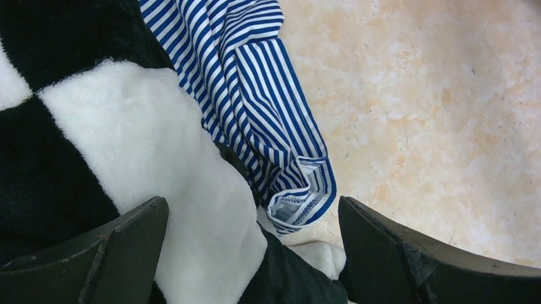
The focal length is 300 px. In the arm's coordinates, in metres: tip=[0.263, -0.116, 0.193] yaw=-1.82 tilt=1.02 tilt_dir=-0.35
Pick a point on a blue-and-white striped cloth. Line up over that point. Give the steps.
Blue-and-white striped cloth: pixel (216, 34)
Going straight down, the gripper lands at: (241, 205)
Gap right in the picture: about -0.015 m
Gap up in the picture: about 0.181 m
Picture right, in the arm's axes = (cos(yaw), sin(yaw)) = (cos(-1.82), sin(-1.82)) = (-0.247, -0.969)
Picture up, in the arm's axes = (-sin(yaw), cos(yaw)) = (0.969, -0.247)
Move = gap right * picture right + gap up * picture up = -0.015 * (-0.247, -0.969) + 0.181 * (0.969, -0.247) = (0.179, -0.030) m
Goal = tip + move = (0.263, -0.116) + (0.179, -0.030) = (0.442, -0.146) m
Length of the move = sqrt(0.179^2 + (-0.030)^2) = 0.181 m
Already lined up (within 0.02 m)? 0.181 >= 0.02, so no
